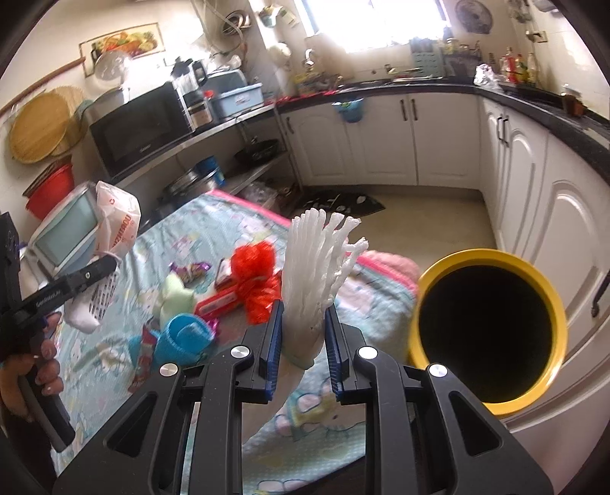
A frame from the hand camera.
how far away is the yellow bin at column 488, row 328 from the camera in this shot
A. 87 millimetres B. 337 millimetres C. 172 millimetres D. 45 millimetres
B
how far away is pixel column 254, row 216 from the camera in this shot
A. 1029 millimetres B. 503 millimetres
B
how far away is pixel column 265, row 131 from the camera in this shot
A. 3307 millimetres B. 1519 millimetres
B
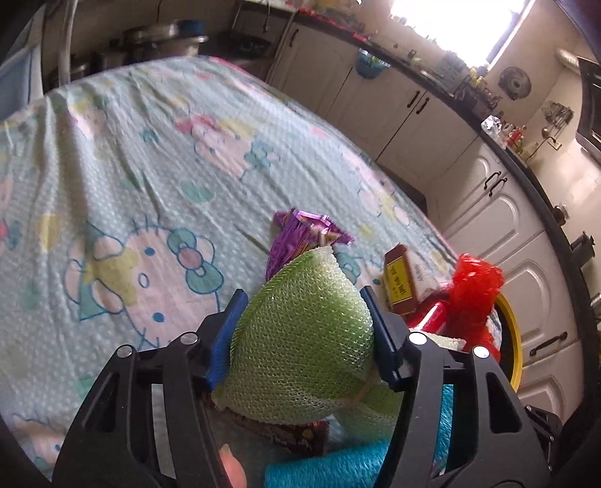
how far away is the pale cartoon-print cloth at column 150, row 169 from the camera in this shot
A. 89 millimetres B. 49 millimetres C. 163 millimetres
C
how far away is pixel column 370, row 315 from the camera in this shot
A. 200 millimetres B. 440 millimetres C. 91 millimetres
C
how far away is pixel column 490, row 215 from the camera in this shot
A. 734 millimetres B. 1571 millimetres
A
